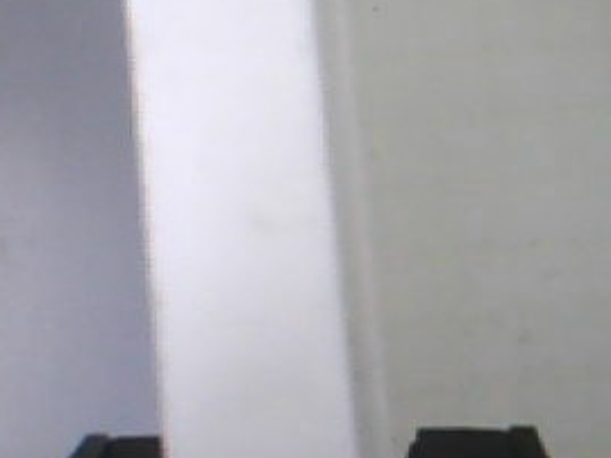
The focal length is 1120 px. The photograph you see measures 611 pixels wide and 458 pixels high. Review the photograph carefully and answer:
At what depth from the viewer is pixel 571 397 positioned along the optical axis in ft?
1.01

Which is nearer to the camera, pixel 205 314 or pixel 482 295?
pixel 205 314

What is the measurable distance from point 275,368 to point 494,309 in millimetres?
231

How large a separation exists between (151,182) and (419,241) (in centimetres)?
22.8

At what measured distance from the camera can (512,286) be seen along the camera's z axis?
310 millimetres

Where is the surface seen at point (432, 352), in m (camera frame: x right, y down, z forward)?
(0.035, 0.034, 0.306)

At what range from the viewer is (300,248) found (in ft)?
0.29

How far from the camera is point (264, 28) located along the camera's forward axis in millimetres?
90

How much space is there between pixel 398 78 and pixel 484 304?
0.223 ft

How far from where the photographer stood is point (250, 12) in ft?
0.29

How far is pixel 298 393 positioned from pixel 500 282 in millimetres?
232

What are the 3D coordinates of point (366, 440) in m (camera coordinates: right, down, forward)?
(0.005, 0.016, 0.085)

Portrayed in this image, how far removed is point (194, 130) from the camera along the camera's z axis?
0.291ft

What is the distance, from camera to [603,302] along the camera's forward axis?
1.024 feet

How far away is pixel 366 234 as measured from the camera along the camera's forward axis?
1.018 ft

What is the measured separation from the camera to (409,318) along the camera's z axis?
308 mm

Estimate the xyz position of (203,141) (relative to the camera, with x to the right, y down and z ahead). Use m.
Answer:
(-0.008, -0.007, 0.089)
